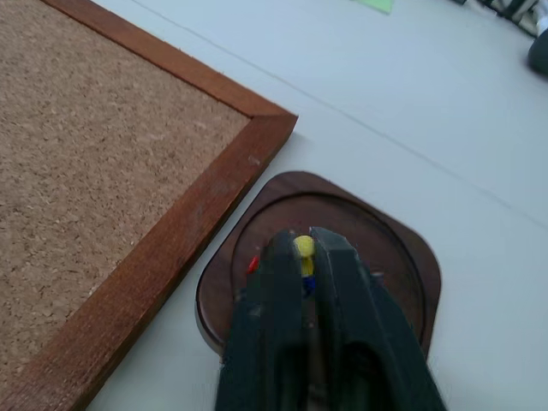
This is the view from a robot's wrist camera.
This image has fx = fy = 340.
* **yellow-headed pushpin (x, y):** (x=303, y=246)
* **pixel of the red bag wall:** no red bag wall visible
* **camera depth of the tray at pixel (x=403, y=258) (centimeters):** 15
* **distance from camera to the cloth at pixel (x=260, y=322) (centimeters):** no cloth in this image
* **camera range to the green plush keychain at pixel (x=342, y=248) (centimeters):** not in this picture
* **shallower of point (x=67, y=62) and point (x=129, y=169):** point (x=129, y=169)
